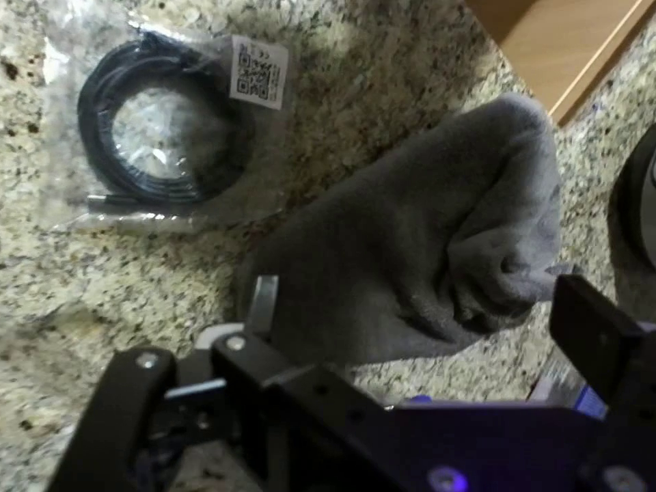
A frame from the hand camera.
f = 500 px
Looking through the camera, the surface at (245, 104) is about 406 mm away.
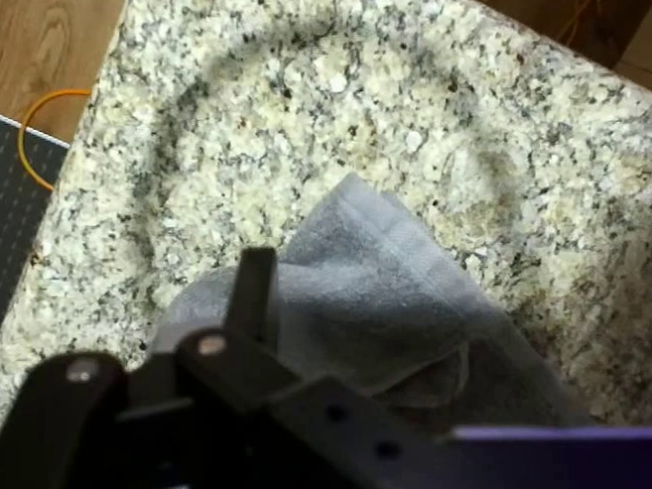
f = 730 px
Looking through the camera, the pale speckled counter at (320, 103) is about 429 mm away.
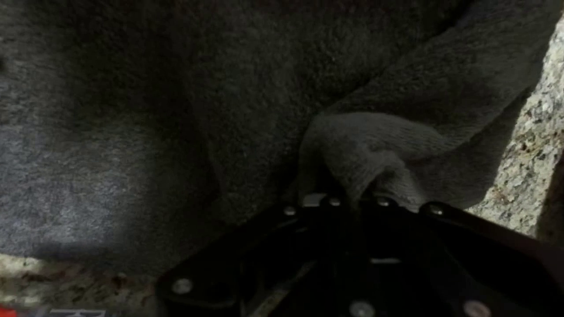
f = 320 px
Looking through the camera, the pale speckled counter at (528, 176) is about 290 mm away.
